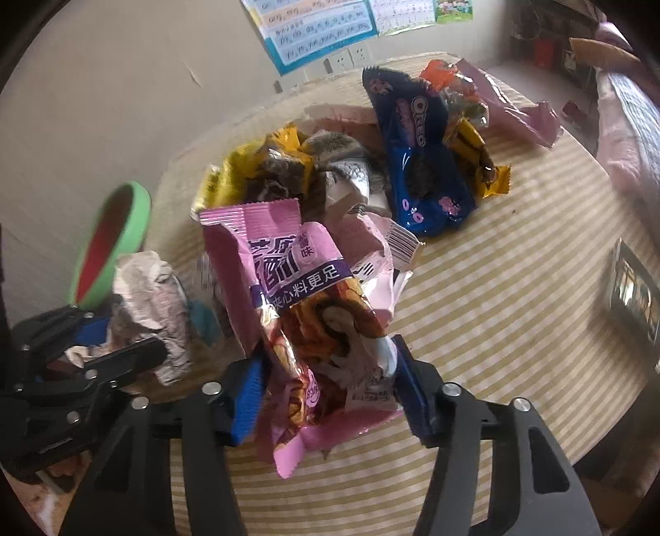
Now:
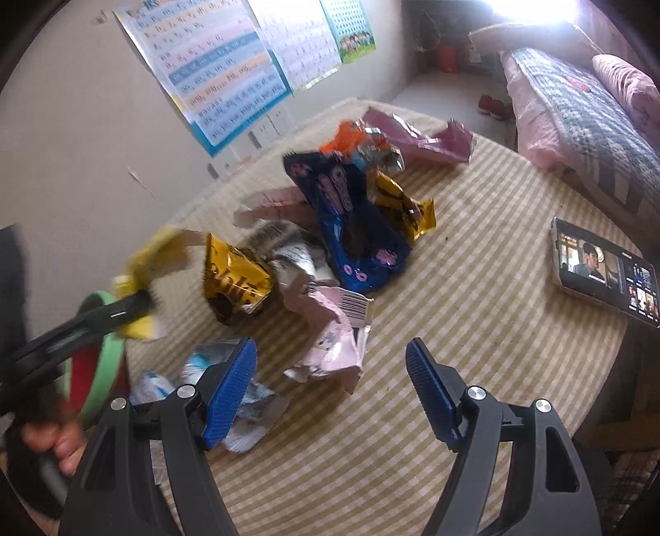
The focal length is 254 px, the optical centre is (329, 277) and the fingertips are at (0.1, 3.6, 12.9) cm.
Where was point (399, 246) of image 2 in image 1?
[464, 200]
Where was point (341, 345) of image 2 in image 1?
[376, 282]
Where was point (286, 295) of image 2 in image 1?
[329, 212]
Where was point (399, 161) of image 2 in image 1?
[485, 118]
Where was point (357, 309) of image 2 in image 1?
[403, 250]
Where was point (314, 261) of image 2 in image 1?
[370, 184]
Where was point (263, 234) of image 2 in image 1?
[321, 144]
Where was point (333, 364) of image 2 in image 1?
[364, 300]
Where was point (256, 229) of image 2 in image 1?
[315, 138]
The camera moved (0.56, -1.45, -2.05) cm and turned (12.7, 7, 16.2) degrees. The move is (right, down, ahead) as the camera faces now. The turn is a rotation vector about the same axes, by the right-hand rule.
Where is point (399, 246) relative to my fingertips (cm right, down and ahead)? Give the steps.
Same point in image 1: (464, 200)
Lens distortion: too large to triangulate
Estimated depth ~ 18.9 cm
Right of the camera = (x - centre x) * depth / focal length = (399 - 329) * 18.9 / 254 = 5.2 cm
Down from the camera = (y - centre y) * depth / focal length = (246 - 277) * 18.9 / 254 = -2.3 cm
From the fingertips = (right, down, depth) - fingertips = (5.2, -2.3, 18.9) - (0.1, 3.6, 12.9) = (5.1, -5.9, 6.0) cm
Would the fingertips close on that exact spot? no
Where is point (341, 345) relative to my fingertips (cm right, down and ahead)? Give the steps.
Same point in image 1: (376, 282)
Lens distortion: too large to triangulate
Estimated depth ~ 14.3 cm
Right of the camera = (x - centre x) * depth / focal length = (341 - 329) * 14.3 / 254 = 0.7 cm
Down from the camera = (y - centre y) * depth / focal length = (345 - 277) * 14.3 / 254 = 3.8 cm
From the fingertips = (right, down, depth) - fingertips = (0.7, 3.8, 14.3) - (0.1, 3.6, 12.9) = (0.6, 0.2, 1.4) cm
Would the fingertips close on that exact spot? maybe
